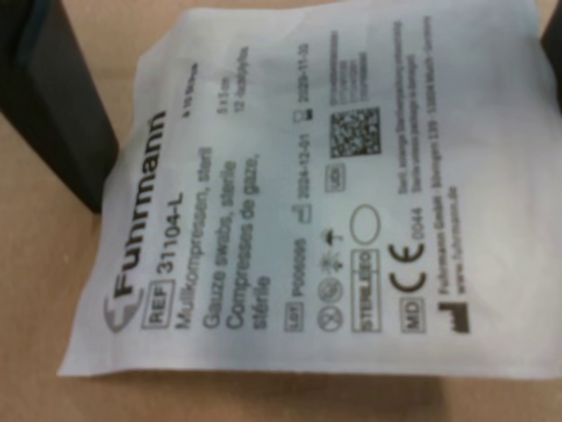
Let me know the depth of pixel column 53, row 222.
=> I'd say 10.8 centimetres.
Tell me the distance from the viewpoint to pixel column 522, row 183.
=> I'd estimate 8.6 centimetres.
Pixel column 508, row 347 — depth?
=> Depth: 7.6 centimetres.
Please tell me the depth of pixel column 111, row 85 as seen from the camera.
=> About 12.8 centimetres from the camera.
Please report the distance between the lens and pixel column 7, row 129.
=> Roughly 11.8 centimetres.
